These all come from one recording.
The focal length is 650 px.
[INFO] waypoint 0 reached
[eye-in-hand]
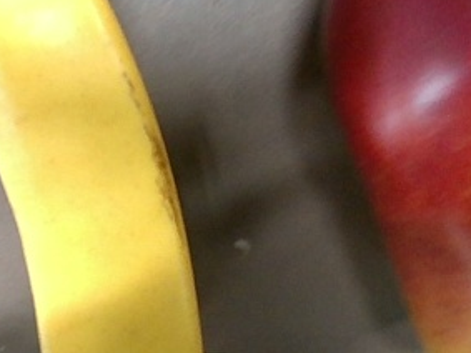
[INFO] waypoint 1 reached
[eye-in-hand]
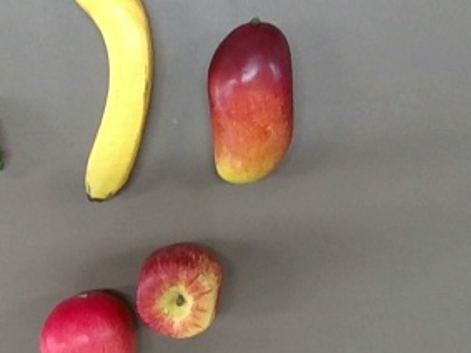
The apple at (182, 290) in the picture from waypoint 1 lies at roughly 19.2 inches from the camera.
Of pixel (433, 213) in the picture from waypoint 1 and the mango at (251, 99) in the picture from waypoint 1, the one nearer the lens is the mango at (251, 99) in the picture from waypoint 1.
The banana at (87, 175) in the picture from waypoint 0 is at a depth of 4.9 inches.
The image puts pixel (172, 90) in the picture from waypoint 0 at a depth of 6.2 inches.
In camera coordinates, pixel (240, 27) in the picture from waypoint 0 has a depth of 6.1 inches.
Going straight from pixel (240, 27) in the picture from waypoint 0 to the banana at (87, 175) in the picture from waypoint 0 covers 2.2 inches.
